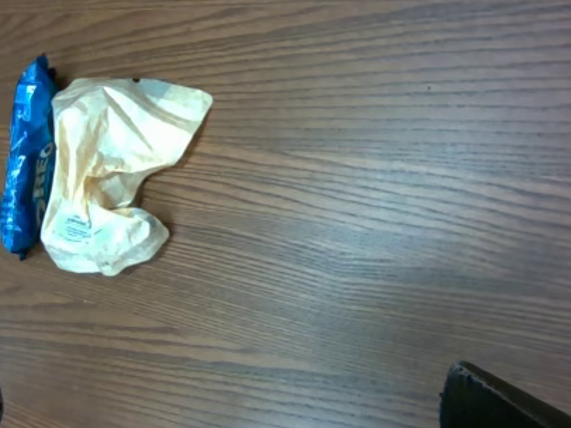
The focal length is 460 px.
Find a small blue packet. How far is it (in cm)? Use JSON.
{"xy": [27, 183], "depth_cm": 42.3}
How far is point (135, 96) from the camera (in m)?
0.39
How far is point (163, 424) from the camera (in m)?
0.40
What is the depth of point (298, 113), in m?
0.37
